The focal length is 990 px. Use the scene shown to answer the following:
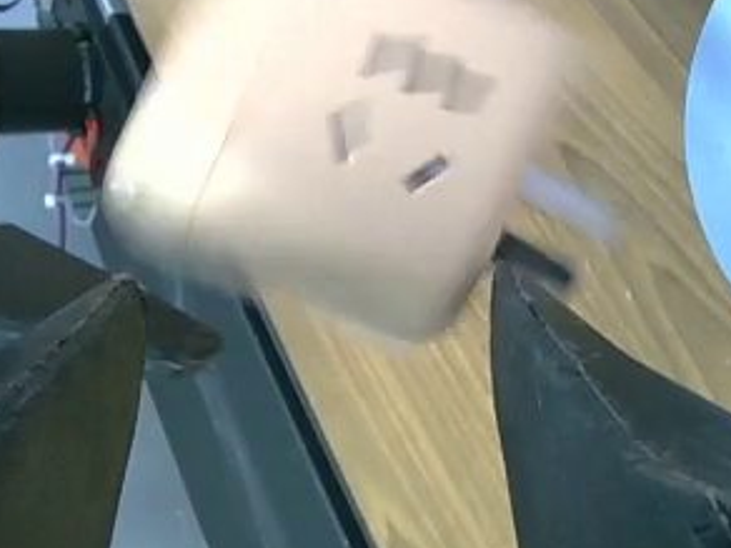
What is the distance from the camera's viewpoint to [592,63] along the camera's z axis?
0.27 m

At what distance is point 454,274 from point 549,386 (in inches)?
1.63

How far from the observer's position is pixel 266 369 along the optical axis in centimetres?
45.2

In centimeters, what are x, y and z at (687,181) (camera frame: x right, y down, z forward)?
(8.1, -2.4, 24.8)

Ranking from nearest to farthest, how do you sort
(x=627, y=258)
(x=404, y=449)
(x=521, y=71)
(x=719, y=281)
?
(x=521, y=71) < (x=719, y=281) < (x=627, y=258) < (x=404, y=449)

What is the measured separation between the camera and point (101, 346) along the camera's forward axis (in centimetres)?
12.7

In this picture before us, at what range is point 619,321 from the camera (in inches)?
10.81

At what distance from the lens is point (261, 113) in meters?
0.15

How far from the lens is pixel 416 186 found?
147mm

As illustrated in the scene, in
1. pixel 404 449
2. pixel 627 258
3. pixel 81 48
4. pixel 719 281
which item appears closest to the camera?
pixel 719 281

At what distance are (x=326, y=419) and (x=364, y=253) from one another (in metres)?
0.27

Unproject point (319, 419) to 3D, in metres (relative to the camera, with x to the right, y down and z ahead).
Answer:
(-0.019, 0.059, 0.419)

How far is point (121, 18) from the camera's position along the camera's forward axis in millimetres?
542

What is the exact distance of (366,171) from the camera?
147 mm

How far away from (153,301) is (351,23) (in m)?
0.07

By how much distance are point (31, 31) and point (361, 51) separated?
45.6 cm

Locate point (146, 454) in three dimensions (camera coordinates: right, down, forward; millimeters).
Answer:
(-128, 104, 590)

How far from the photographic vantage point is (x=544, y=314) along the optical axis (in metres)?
0.12

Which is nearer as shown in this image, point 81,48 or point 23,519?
point 23,519

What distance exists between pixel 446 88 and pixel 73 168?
0.53m

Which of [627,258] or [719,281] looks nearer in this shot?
[719,281]

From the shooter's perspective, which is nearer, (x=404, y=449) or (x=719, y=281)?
(x=719, y=281)

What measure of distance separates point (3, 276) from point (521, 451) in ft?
0.34
